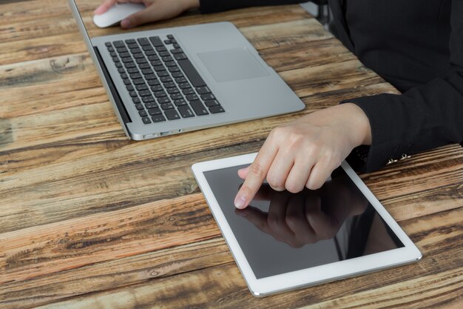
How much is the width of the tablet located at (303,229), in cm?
Roughly 14.6 centimeters.
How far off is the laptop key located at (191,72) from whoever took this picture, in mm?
Roughly 1281 millimeters.
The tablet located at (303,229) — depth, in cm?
Roughly 101.1 centimeters.
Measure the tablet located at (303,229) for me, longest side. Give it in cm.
Roughly 23.0 centimeters.
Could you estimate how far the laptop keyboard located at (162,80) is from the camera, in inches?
Roughly 49.4 inches.
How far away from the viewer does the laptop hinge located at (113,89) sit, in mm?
Roughly 1239 millimeters.
